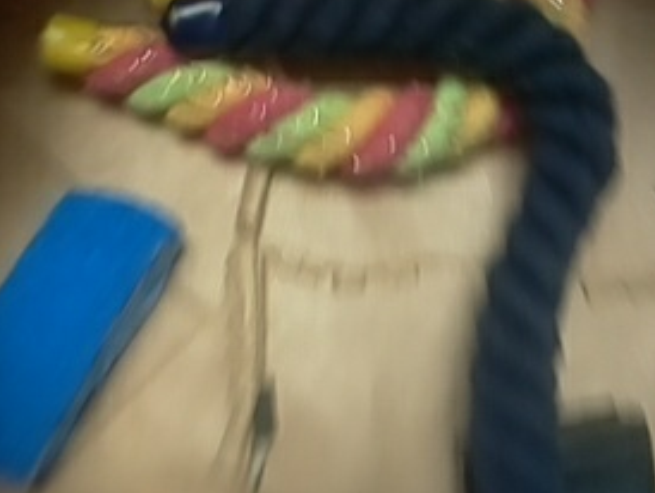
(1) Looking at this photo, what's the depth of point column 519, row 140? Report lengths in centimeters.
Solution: Approximately 19.5 cm
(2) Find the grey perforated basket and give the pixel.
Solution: I can't find the grey perforated basket in this picture.
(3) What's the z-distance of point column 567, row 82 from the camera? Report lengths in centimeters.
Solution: Approximately 17.7 cm
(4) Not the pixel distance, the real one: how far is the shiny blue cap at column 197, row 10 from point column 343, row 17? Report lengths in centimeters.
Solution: Approximately 3.3 cm
